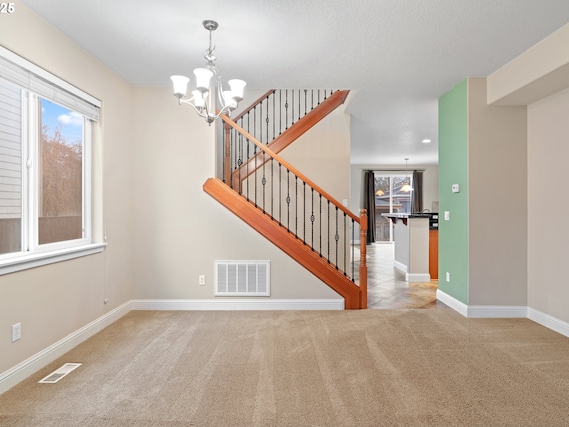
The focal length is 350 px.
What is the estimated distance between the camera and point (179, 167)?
13.9ft

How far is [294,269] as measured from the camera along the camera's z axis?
4264mm

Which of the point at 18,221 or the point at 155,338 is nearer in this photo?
the point at 18,221

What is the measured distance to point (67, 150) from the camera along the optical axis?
127 inches

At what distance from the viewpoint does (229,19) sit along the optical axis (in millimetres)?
2738

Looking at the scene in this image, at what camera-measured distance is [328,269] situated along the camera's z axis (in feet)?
13.9

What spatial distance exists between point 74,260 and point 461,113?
436 centimetres

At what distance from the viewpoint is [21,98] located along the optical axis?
266 centimetres

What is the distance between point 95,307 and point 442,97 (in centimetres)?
476

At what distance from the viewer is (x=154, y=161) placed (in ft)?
13.9

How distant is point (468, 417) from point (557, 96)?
3.26m

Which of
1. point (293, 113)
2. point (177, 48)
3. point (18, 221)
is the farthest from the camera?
point (293, 113)

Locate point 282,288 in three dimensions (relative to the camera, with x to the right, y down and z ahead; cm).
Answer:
(-2, 92, 428)

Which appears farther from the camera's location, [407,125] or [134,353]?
[407,125]

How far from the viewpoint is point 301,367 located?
106 inches

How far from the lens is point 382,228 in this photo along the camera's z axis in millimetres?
12267

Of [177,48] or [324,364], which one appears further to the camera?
[177,48]

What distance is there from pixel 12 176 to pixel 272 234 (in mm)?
2523

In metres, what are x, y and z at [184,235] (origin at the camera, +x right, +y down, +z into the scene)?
(-1.21, 0.27, 4.26)

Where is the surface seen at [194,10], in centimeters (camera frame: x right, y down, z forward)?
(-67, -152, 262)

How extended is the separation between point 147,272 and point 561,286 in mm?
4513

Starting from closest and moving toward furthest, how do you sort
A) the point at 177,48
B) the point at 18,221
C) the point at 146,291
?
the point at 18,221 < the point at 177,48 < the point at 146,291

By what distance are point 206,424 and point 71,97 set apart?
113 inches
